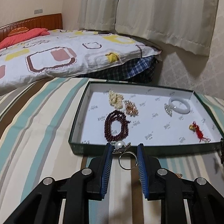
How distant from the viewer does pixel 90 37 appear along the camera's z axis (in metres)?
0.916

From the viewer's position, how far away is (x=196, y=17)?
1.612ft

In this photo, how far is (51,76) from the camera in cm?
49.9

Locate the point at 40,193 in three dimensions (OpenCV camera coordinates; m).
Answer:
(-0.040, 0.043, 0.052)

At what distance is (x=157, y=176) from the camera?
2.67 inches

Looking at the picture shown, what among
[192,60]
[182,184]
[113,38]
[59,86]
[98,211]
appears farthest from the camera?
[113,38]

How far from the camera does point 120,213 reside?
0.450ft

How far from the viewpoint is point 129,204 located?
0.148 meters

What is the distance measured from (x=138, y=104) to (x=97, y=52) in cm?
49.9

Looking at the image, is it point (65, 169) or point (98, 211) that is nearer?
point (98, 211)

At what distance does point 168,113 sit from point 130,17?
38.38 inches

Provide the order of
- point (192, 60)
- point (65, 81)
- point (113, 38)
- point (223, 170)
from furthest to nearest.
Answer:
1. point (113, 38)
2. point (192, 60)
3. point (65, 81)
4. point (223, 170)

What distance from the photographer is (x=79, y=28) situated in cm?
142.9

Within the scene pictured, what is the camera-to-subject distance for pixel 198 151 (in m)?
0.210

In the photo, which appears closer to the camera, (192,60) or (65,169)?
(65,169)

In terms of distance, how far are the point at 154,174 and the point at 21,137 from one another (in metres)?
0.270

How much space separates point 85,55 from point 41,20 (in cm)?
208.3

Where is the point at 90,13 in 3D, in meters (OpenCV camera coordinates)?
(-0.276, -1.091, 1.118)

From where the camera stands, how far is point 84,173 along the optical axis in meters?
0.072

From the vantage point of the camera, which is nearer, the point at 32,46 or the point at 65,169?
the point at 65,169

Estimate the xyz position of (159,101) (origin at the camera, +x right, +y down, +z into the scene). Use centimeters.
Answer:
(13.4, -3.1, 35.0)

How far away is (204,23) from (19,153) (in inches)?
39.19
